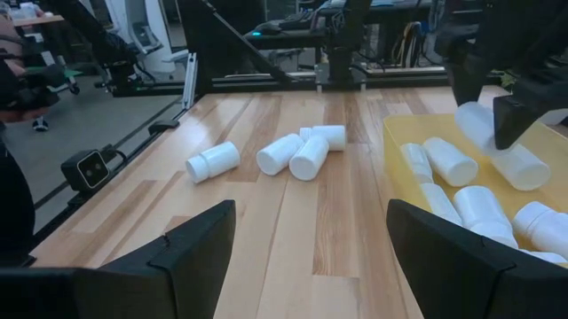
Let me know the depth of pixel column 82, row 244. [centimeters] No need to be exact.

32 centimeters

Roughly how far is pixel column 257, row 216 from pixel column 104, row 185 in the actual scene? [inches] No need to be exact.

10 inches

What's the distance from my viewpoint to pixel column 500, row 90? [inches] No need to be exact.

25 inches

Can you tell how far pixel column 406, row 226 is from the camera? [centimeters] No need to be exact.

9 centimeters

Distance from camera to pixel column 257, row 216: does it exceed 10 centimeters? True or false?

true

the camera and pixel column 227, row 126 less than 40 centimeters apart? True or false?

false

